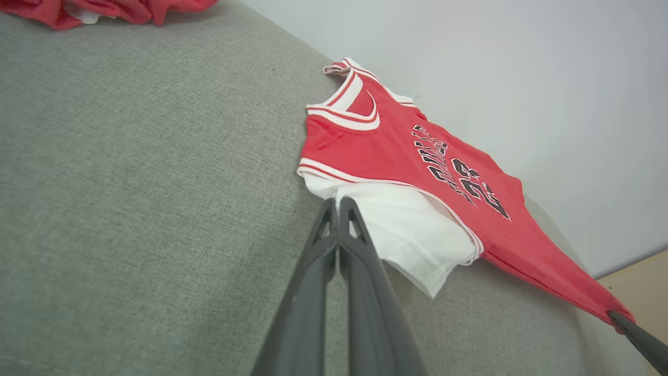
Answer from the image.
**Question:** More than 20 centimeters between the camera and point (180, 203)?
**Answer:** Nope.

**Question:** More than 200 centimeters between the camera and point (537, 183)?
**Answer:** Nope.

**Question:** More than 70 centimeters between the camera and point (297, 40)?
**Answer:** Nope.

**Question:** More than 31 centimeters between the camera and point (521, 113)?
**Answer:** Yep.

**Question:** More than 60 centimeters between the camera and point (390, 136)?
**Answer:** Nope.

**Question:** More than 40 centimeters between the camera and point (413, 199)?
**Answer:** Nope.

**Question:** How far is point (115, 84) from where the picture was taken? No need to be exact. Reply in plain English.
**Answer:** Its depth is about 15 centimeters.

